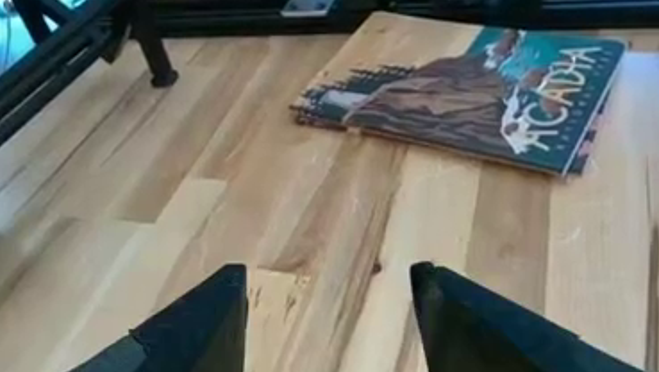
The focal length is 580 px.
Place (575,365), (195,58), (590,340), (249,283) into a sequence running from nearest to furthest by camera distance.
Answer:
(575,365) < (590,340) < (249,283) < (195,58)

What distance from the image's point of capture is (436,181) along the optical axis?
401 mm

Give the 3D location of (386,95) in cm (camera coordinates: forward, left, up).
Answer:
(46.8, -4.4, 7.1)

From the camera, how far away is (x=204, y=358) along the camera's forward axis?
0.074 m

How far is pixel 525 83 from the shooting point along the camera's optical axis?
0.453m

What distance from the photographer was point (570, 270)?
32.9 cm

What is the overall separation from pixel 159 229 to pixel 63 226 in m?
0.085

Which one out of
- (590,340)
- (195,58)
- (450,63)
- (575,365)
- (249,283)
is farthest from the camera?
(195,58)

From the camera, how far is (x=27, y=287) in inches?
15.08

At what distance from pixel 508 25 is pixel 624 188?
8.55 inches

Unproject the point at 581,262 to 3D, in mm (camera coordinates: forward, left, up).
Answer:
(333, -139, -42)

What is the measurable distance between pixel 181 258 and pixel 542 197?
0.236m

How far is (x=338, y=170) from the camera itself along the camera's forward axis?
42.5cm

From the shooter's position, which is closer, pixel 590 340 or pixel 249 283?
pixel 590 340

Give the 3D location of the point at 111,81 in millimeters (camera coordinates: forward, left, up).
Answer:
(592, 230, 110)

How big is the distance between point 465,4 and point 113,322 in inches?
15.87

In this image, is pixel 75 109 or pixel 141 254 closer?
pixel 141 254

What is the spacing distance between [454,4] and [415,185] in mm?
223

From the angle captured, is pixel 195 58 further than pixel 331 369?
Yes

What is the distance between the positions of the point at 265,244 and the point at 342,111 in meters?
0.137

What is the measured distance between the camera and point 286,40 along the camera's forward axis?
594 millimetres

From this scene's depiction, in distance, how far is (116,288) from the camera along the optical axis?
0.369m

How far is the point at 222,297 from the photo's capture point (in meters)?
0.090
